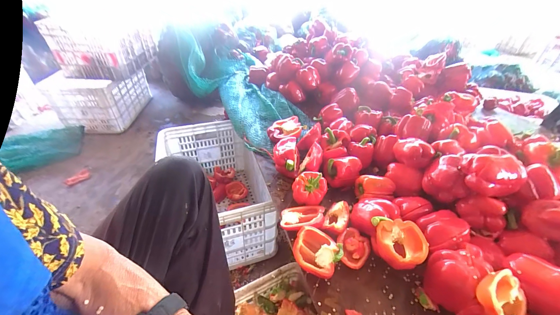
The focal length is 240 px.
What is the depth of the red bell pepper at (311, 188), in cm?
58.4
